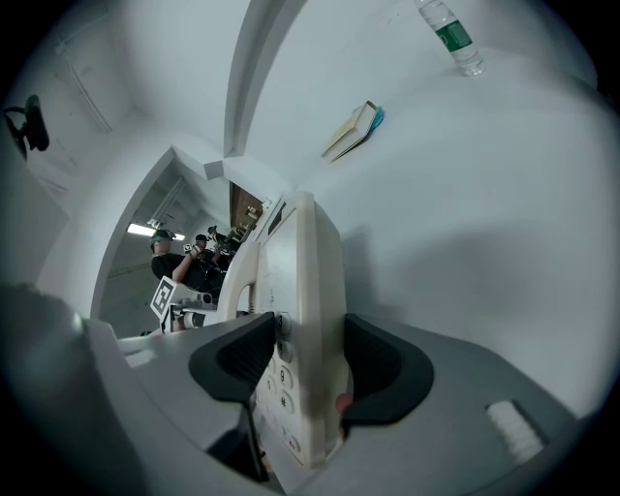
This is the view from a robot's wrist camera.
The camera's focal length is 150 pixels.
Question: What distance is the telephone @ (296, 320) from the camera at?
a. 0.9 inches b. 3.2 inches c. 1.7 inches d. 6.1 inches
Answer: b

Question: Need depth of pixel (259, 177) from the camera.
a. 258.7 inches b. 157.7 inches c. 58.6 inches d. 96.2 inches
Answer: c

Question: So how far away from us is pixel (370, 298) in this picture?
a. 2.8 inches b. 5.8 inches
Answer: b

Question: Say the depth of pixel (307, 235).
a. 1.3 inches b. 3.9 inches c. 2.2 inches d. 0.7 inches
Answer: b

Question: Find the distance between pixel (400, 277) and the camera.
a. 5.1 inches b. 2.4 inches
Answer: a

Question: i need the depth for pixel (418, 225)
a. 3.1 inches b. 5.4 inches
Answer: b

